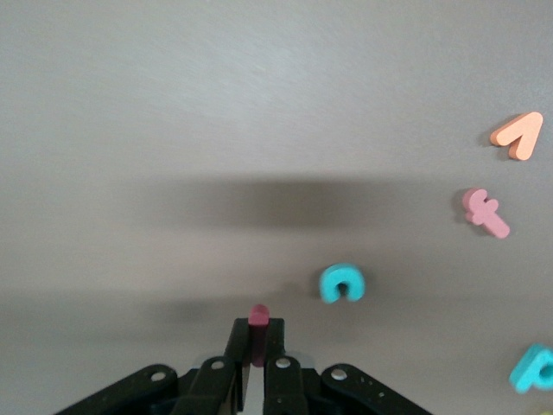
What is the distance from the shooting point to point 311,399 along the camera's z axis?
0.349ft

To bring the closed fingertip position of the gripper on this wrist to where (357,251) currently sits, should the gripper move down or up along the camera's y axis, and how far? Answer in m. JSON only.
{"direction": "up", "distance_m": 0.039}

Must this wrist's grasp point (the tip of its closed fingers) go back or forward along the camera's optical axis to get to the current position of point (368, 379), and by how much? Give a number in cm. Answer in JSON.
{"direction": "back", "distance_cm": 5.7}

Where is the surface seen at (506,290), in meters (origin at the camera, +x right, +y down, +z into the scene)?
(0.140, 0.049, 0.205)

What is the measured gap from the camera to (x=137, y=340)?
21.4 centimetres

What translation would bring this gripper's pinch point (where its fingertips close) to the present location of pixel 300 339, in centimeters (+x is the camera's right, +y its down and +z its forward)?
(2.4, 1.9, 4.8)

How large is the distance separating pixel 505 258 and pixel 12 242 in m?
0.298

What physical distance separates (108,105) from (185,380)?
147mm

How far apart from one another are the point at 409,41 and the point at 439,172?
7.2cm

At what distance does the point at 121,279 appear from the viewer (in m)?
0.204

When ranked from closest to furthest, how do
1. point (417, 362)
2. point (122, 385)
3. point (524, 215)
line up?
1. point (122, 385)
2. point (524, 215)
3. point (417, 362)

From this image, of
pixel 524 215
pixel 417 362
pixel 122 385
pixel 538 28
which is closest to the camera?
pixel 122 385

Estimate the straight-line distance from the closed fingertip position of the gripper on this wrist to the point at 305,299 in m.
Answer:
0.050

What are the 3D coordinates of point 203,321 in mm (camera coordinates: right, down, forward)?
(-48, 69, 210)

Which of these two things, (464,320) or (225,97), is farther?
(464,320)

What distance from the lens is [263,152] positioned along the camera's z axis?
0.613 feet

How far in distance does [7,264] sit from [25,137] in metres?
0.080

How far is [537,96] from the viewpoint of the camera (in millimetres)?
180

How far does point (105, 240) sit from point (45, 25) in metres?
0.119

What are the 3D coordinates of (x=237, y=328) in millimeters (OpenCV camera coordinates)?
(-19, 52, 148)

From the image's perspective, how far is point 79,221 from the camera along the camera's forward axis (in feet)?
0.645

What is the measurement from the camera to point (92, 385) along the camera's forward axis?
22.1cm

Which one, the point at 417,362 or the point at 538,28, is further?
the point at 417,362

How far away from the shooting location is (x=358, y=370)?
0.113 m

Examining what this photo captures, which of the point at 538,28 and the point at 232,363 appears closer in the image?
the point at 232,363

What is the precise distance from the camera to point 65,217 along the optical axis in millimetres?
196

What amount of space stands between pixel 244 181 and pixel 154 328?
0.110m
